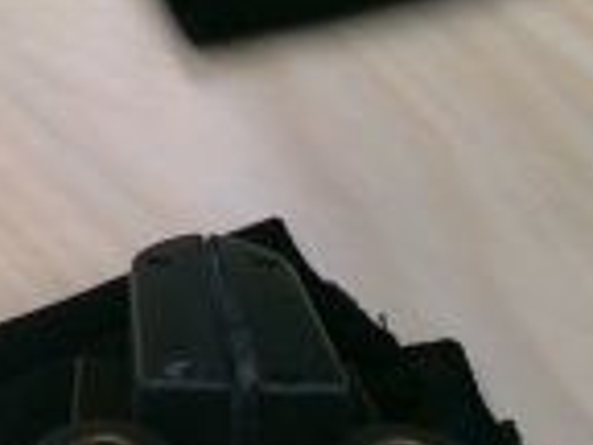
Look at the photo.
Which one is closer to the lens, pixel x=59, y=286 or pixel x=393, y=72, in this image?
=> It's pixel x=59, y=286.
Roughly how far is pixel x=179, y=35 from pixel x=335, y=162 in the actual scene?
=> I'd say 3.1 centimetres.
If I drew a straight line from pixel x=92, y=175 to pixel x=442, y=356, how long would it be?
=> That's roughly 5.5 centimetres.
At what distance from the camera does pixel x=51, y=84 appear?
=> Close to 13.3 centimetres.
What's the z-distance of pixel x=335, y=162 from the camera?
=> Somewhere near 13.7 centimetres.
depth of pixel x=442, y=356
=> It's about 12.6 centimetres away.
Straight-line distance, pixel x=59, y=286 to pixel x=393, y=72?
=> I get 6.2 centimetres.
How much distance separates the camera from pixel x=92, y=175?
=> About 12.9 centimetres from the camera.
